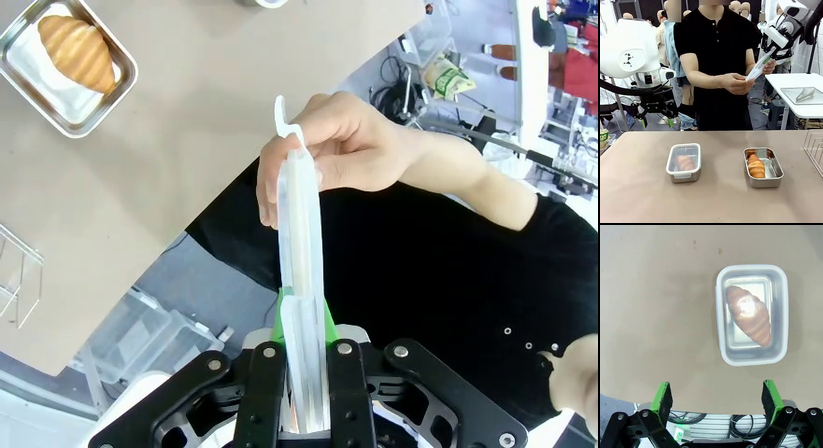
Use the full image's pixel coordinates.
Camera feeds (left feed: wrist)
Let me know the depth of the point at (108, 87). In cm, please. 36.3 centimetres.
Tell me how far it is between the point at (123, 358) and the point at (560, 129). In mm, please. 4261 millimetres.
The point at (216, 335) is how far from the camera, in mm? 1996 millimetres.
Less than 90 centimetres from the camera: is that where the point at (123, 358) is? No.
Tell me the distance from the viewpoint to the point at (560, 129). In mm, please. 2742 millimetres.
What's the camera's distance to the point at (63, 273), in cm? 44.6 centimetres.
